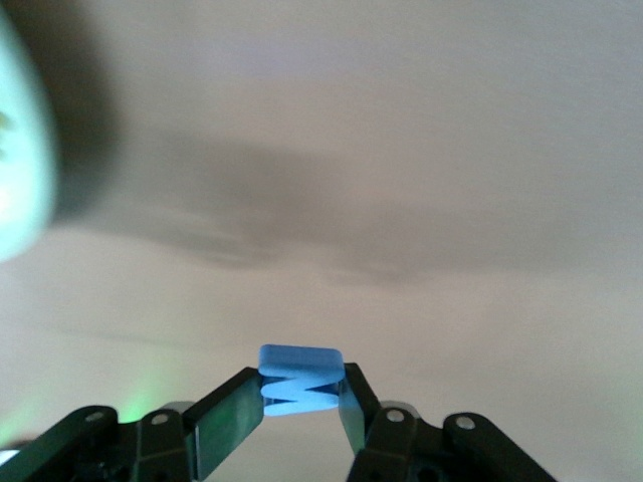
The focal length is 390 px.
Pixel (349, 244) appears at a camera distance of 20.5 cm.
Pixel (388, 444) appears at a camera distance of 9.8 cm.
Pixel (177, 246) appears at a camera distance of 21.3 cm.
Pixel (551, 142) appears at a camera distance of 15.6 cm.
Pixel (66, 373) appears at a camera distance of 33.8 cm.
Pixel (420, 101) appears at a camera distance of 14.7 cm.
